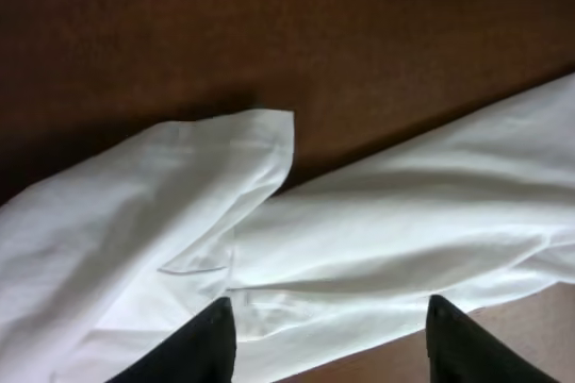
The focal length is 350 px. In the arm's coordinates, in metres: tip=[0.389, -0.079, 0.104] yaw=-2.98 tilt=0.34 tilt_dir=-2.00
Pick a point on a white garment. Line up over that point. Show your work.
White garment: at (439, 213)
Going straight down, the gripper lands at: (297, 221)
Error right in the image ≈ 0.093 m
Error up in the image ≈ -0.003 m
Image right, in the arm's axes = (cos(yaw), sin(yaw)) = (cos(-2.98), sin(-2.98)) = (-0.987, -0.161)
Image up, in the arm's axes = (-sin(yaw), cos(yaw)) = (0.161, -0.987)
Move = error right * image right + error up * image up = 0.093 * (-0.987, -0.161) + (-0.003) * (0.161, -0.987) = (-0.092, -0.012) m
Goal = tip + move = (0.389, -0.079) + (-0.092, -0.012) = (0.297, -0.091) m
Length of the move = sqrt((-0.092)^2 + (-0.012)^2) = 0.093 m
Already lined up (within 0.02 m)? 0.093 >= 0.02, so no
